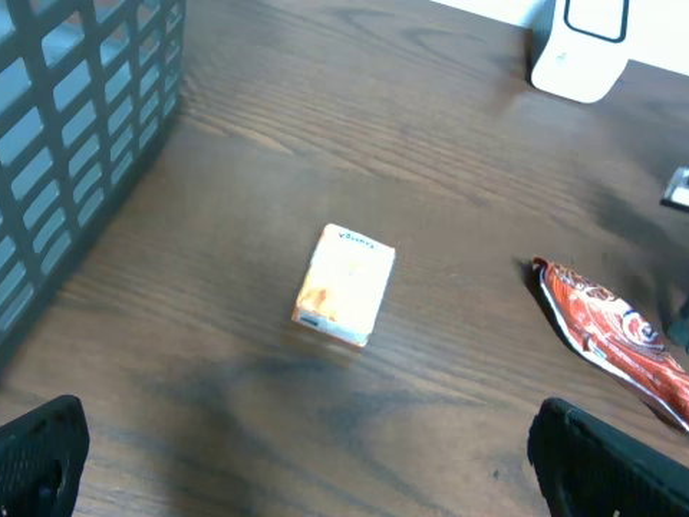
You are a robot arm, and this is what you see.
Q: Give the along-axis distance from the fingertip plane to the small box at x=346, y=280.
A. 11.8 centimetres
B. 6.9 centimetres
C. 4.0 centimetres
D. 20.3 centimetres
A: D
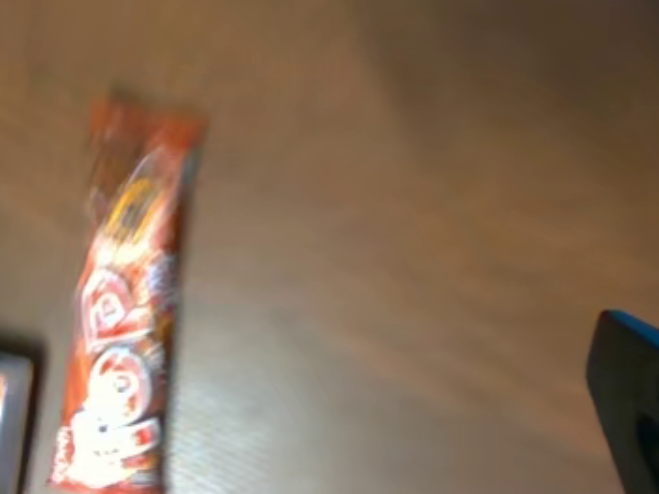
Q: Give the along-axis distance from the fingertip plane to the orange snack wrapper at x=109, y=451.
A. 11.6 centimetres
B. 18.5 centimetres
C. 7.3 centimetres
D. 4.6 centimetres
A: A
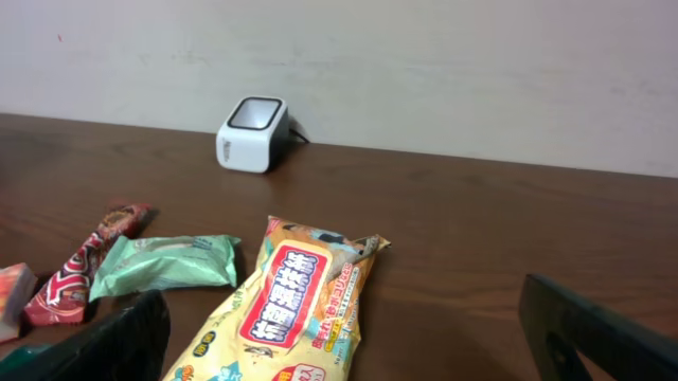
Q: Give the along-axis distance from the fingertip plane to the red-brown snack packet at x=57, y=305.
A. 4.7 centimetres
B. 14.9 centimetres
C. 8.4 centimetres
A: B
